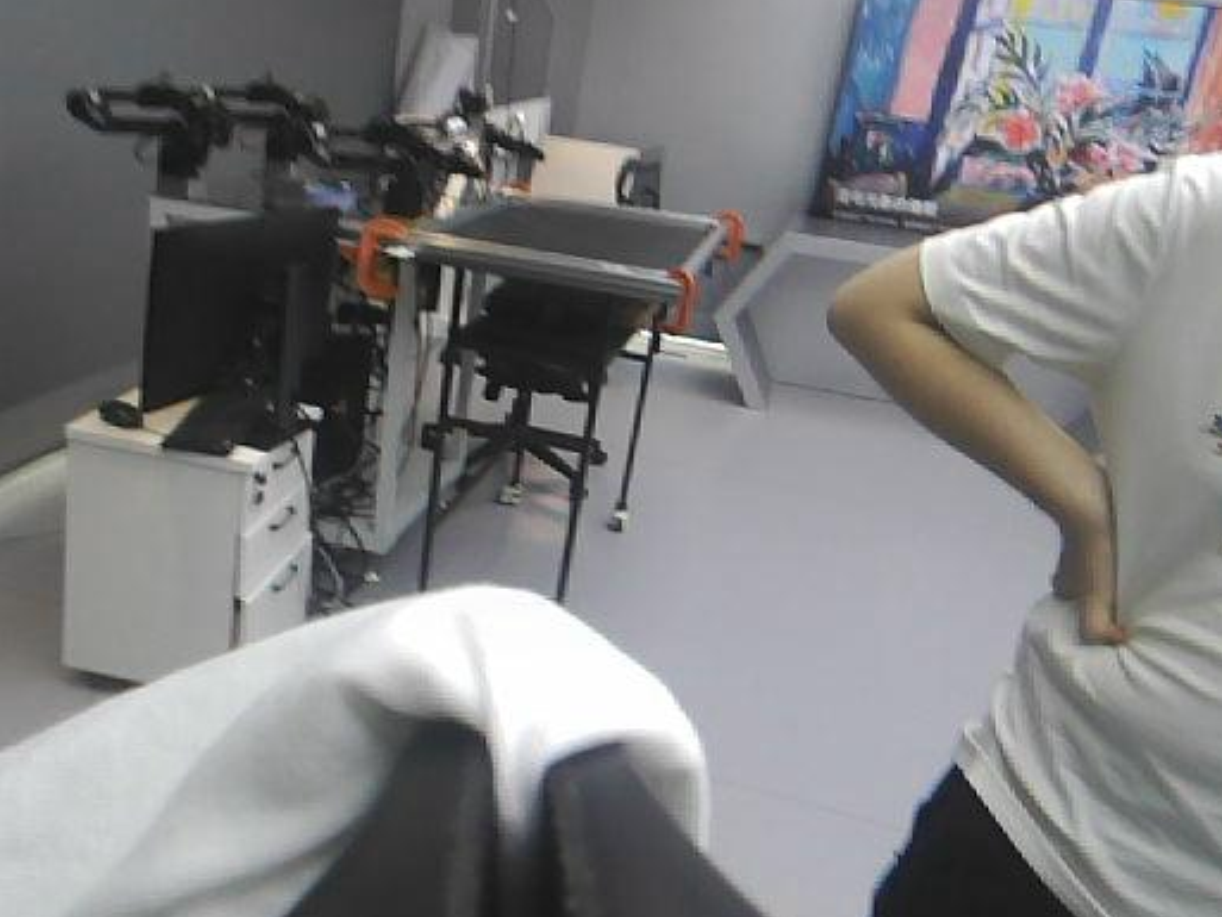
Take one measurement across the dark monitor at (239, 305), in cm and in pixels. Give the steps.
Real size: about 40.1 cm
Edge pixels: (229, 410), (248, 218)
Size in the image = sqrt((248 - 229)^2 + (410 - 218)^2) = 193 px
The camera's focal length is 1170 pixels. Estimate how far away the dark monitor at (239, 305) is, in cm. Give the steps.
Distance from the camera = focal length * real size / size in the image = 1170 * 40.1 / 193 = 243.1 cm
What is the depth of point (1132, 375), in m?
0.890
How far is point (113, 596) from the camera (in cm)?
245.2
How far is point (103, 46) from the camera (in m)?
3.294
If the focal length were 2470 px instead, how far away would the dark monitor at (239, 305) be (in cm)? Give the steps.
Distance from the camera = focal length * real size / size in the image = 2470 * 40.1 / 193 = 513.2 cm
